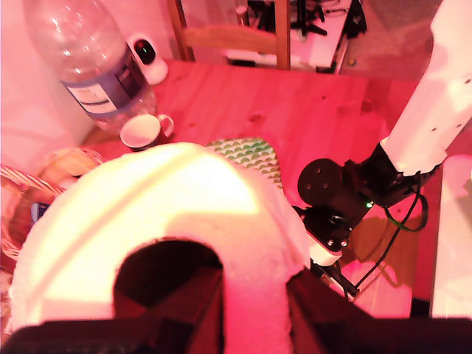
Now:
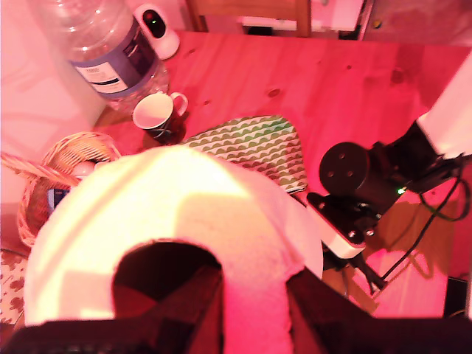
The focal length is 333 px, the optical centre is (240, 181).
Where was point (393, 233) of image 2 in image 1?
[363, 247]
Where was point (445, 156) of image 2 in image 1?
[404, 174]
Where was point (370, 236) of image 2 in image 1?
[344, 247]
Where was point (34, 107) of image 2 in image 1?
[24, 124]
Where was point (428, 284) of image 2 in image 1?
[396, 293]
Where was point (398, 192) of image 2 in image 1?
[367, 205]
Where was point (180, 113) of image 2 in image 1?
[166, 134]
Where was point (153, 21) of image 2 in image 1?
[144, 50]
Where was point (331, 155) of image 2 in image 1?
[309, 169]
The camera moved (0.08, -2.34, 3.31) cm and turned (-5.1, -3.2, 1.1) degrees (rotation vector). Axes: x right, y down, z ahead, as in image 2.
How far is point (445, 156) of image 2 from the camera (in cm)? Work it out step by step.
Same point in image 1: (404, 174)
Lens distortion: small
With the camera's turn undone = (404, 174) rotated by (5.1, 3.2, -1.1) degrees = (428, 140)
Parallax in x = 428 - 445 = -17 px
Pixels from centre = 428 - 240 = 188 px
Depth = (focal length * move right - pixels from centre * move ahead) / parallax = (333 * 0.08 - 188 * 3.31) / (-17) = (26.64 - 622.28) / (-17) = -595.64 / (-17) = 35.0 cm
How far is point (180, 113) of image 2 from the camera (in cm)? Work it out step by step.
Same point in image 1: (166, 134)
Lens distortion: small
With the camera's turn undone = (166, 134) rotated by (5.1, 3.2, -1.1) degrees = (183, 105)
Parallax in y = 105 - 113 = -8 px, too small to triangulate
Depth ≈ 69.2 cm
